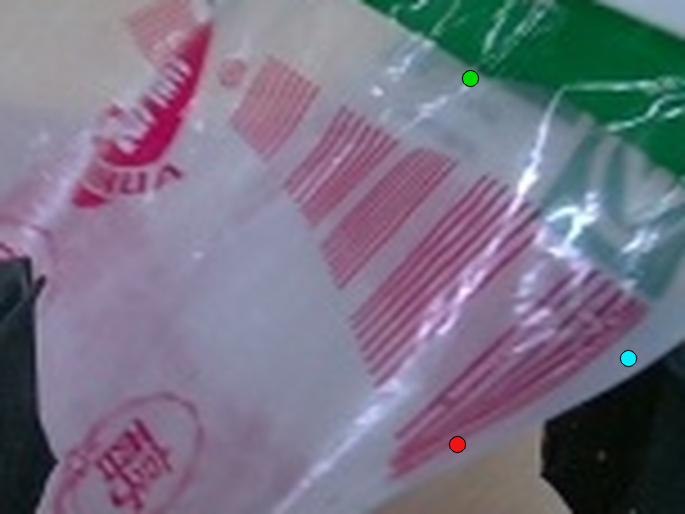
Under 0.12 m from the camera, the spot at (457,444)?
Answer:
Yes
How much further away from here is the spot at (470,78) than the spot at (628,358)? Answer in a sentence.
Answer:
Behind the spot at (628,358), at a greater camera distance, sits the spot at (470,78), by 0.03 m.
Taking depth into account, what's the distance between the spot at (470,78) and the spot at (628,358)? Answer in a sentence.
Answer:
The distance of the spot at (470,78) from the spot at (628,358) is about 0.04 m.
